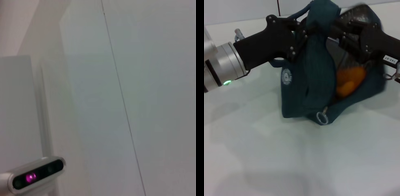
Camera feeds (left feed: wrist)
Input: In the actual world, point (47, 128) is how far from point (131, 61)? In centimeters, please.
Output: 66.2 centimeters
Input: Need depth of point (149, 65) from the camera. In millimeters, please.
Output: 583 millimeters
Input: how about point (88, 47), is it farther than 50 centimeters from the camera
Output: Yes
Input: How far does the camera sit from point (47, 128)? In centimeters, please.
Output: 116.8 centimeters
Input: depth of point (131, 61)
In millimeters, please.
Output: 640 millimeters
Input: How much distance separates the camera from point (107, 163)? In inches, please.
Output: 30.1 inches
